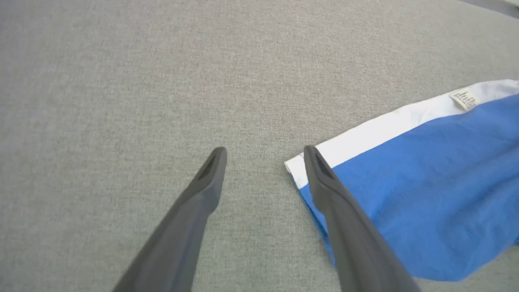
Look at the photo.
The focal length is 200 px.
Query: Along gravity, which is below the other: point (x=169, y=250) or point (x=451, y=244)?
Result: Point (x=451, y=244).
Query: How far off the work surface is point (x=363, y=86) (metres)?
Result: 0.000 m.
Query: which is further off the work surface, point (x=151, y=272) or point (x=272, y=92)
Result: Point (x=151, y=272).
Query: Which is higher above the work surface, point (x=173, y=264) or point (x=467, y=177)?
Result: Point (x=173, y=264).
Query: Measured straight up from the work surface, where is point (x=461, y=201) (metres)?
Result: 0.018 m.
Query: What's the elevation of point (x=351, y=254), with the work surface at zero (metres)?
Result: 0.101 m.
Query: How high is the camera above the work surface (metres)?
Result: 0.163 m.
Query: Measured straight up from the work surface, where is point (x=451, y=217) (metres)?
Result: 0.015 m.
